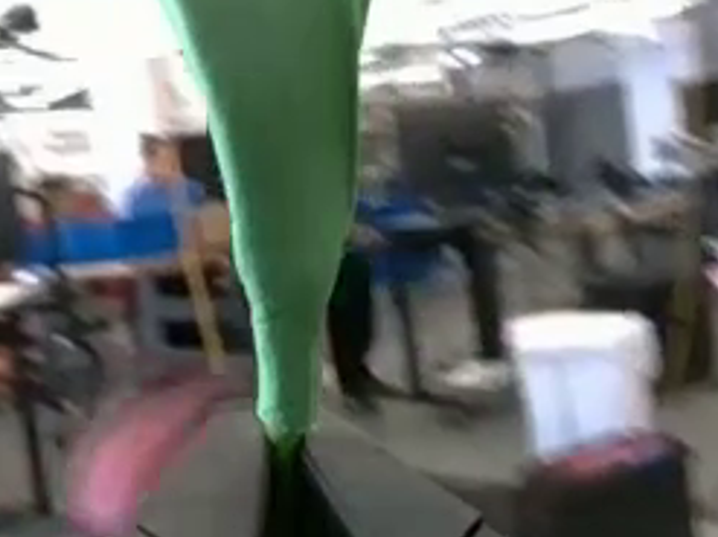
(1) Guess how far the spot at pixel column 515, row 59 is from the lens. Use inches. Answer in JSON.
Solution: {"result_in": 199.6}
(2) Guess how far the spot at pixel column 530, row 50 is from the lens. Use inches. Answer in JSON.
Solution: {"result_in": 200.7}
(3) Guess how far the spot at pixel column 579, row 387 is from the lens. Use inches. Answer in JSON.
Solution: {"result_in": 127.4}
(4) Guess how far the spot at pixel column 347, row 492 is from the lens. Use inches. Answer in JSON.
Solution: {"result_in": 3.2}
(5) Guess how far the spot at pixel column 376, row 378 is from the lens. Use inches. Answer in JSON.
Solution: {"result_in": 190.6}
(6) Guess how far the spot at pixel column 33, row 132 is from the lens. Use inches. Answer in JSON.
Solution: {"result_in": 172.1}
